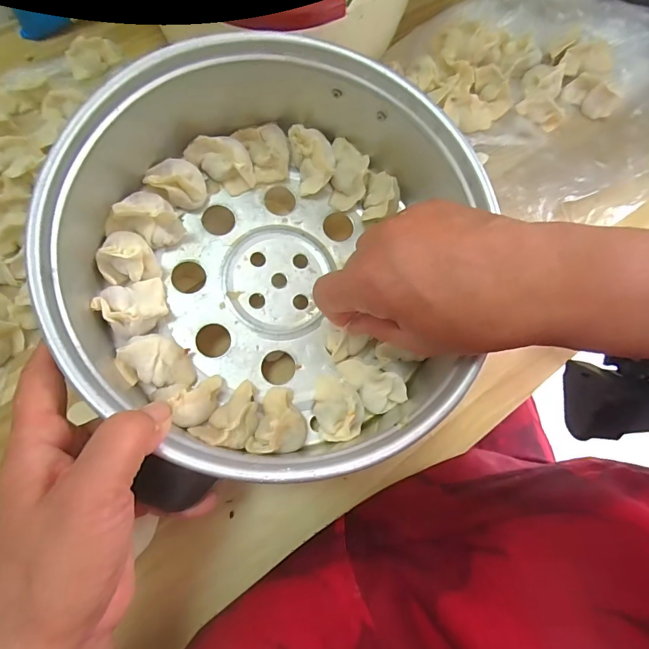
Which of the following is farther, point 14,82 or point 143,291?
point 14,82

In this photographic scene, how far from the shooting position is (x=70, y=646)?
0.158 m

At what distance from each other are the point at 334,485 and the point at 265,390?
0.084m

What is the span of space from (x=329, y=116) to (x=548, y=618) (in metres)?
0.326

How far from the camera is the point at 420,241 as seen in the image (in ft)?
0.646

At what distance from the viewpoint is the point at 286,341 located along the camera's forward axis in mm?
304

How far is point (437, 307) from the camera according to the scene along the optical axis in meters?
0.197

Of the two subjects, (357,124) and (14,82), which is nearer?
(357,124)

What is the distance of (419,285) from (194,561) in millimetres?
232

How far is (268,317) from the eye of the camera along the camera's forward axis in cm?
30.6

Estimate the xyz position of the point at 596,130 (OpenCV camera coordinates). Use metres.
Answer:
(0.265, -0.189, 0.404)

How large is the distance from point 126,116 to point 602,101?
0.420 metres

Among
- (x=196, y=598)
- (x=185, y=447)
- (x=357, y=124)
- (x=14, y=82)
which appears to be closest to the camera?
(x=185, y=447)

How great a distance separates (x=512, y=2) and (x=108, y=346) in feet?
1.617

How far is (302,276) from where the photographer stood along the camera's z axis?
12.52 inches

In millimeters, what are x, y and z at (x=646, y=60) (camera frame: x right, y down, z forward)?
(315, -259, 405)

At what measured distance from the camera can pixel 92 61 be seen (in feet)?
1.316

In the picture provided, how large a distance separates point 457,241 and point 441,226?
0.013 m

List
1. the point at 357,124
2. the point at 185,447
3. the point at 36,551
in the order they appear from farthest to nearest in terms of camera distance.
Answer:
the point at 357,124
the point at 185,447
the point at 36,551

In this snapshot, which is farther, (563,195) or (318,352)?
(563,195)

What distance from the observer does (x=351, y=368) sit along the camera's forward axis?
0.967 ft

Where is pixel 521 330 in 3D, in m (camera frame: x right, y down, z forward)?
(0.091, 0.003, 0.191)

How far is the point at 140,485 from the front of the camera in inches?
8.38
